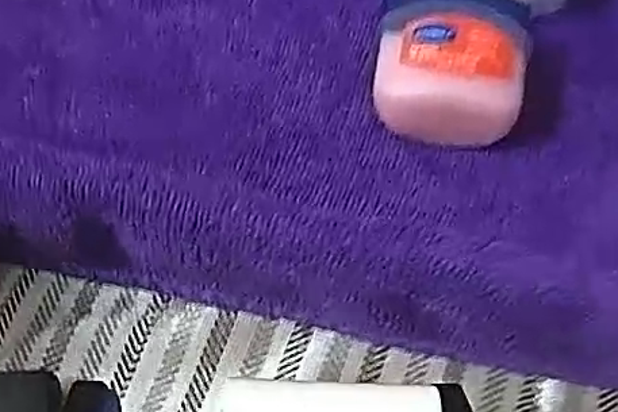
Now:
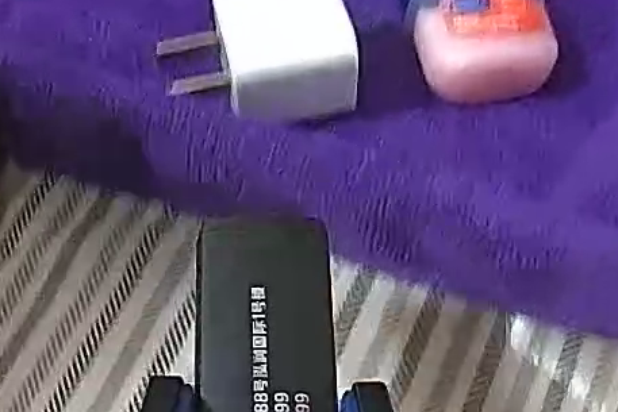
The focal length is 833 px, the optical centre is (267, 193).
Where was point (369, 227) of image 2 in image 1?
[371, 300]
